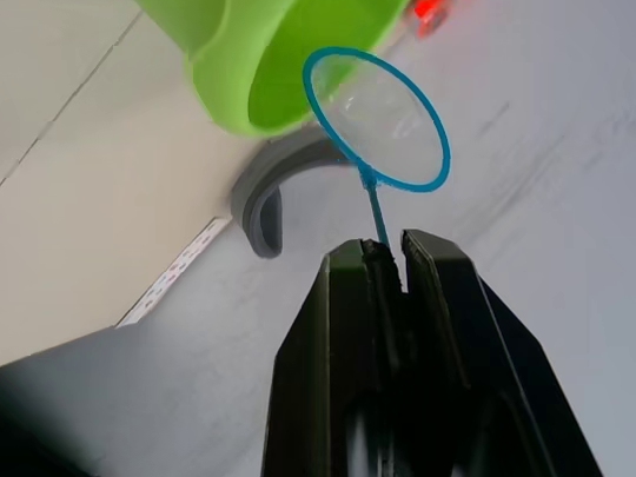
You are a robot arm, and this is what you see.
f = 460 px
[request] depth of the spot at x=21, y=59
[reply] In camera coordinates, the spot at x=21, y=59 has a depth of 182 millimeters.
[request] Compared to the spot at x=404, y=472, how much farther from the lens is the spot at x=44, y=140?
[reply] Relative to the camera, the spot at x=44, y=140 is deeper than the spot at x=404, y=472 by 161 millimeters.
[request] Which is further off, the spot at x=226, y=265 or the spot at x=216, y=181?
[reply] Depth comparison of the spot at x=226, y=265 and the spot at x=216, y=181: the farther is the spot at x=226, y=265.
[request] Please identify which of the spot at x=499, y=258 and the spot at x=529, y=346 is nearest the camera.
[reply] Of the spot at x=529, y=346 and the spot at x=499, y=258, the one nearer the lens is the spot at x=529, y=346.
